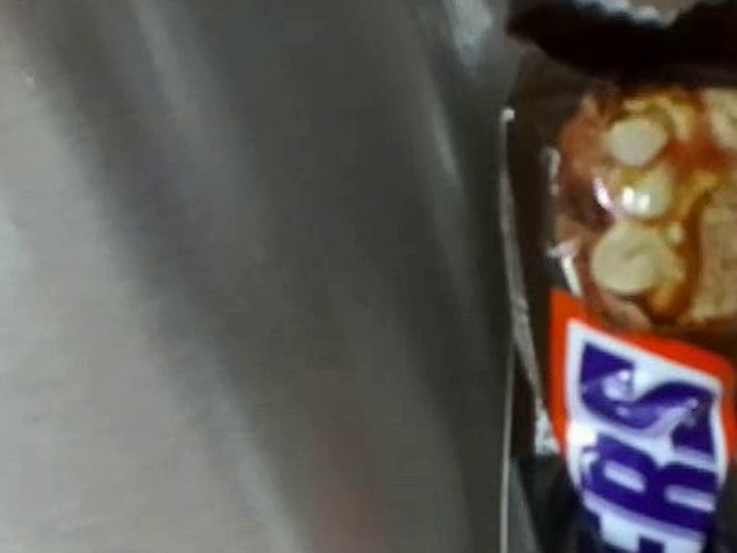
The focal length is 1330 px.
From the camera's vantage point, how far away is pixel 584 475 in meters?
0.143

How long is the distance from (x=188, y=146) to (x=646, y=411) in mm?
78

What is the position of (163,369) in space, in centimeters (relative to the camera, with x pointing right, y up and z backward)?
(-3.0, -1.4, -19.3)

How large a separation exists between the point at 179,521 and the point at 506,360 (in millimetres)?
55

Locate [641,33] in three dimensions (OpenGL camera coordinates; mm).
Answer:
(28, 25, -140)

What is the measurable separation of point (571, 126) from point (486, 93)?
0.151ft

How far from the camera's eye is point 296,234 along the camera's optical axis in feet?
0.623

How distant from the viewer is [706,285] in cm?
13.8

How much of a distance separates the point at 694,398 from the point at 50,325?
95 millimetres

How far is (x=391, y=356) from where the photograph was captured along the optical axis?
19.5 cm

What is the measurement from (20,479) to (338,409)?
1.89 inches

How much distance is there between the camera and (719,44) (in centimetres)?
13.9

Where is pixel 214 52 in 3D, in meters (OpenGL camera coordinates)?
(-0.021, 0.030, -0.184)

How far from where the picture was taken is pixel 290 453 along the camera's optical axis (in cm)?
19.7

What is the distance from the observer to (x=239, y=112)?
18.6cm

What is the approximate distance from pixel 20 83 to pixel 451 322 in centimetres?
6.8

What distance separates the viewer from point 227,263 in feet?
0.625

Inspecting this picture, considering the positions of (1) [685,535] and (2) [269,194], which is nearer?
(1) [685,535]

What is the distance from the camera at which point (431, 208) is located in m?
0.190
